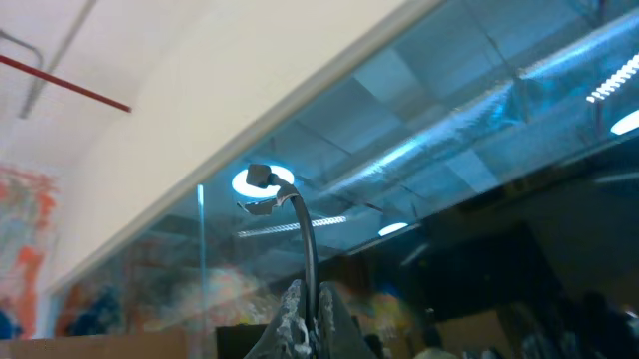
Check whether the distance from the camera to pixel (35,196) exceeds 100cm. yes
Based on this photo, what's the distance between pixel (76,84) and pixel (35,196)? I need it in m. That's roughly 0.885m.
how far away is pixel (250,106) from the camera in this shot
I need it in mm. 1091mm, roughly.
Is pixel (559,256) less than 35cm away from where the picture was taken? no
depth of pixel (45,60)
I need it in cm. It's 164.1cm away.
